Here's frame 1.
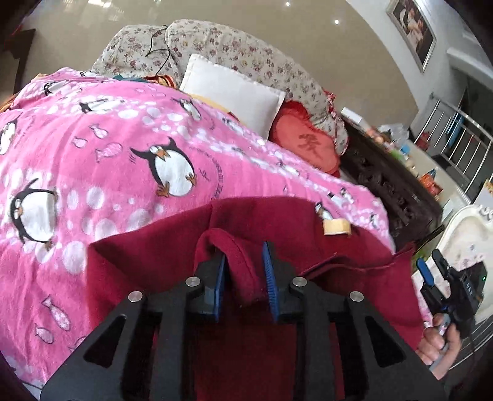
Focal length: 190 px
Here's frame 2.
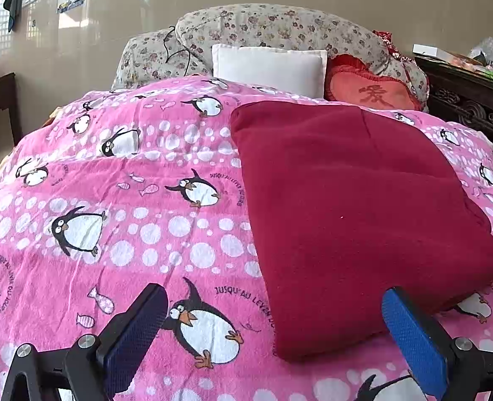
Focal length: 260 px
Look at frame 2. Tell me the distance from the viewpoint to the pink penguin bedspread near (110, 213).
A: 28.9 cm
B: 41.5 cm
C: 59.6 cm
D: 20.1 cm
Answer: D
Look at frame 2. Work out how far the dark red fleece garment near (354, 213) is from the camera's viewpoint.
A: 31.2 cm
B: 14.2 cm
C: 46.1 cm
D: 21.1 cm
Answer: B
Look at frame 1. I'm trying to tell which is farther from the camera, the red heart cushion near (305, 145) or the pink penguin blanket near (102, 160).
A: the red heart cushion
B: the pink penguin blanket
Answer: A
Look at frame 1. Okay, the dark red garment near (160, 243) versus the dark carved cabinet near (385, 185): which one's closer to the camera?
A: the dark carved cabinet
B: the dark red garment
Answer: B
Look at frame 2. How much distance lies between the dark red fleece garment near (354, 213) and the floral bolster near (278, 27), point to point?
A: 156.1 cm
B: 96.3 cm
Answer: B
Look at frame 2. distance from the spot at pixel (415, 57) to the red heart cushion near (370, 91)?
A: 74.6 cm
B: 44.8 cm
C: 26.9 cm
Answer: A
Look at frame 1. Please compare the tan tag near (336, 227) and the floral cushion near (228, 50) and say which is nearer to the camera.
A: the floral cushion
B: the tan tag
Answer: B
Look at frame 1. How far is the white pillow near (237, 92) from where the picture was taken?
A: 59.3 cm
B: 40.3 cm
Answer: A
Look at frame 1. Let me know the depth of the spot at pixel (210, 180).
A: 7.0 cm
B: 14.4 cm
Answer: B
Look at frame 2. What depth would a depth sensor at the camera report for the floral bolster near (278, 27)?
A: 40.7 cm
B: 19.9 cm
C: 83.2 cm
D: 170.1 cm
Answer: C
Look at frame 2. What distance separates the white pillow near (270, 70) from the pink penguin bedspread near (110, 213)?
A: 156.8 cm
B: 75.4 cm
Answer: B
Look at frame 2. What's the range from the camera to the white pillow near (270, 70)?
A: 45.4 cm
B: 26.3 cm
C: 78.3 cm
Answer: C
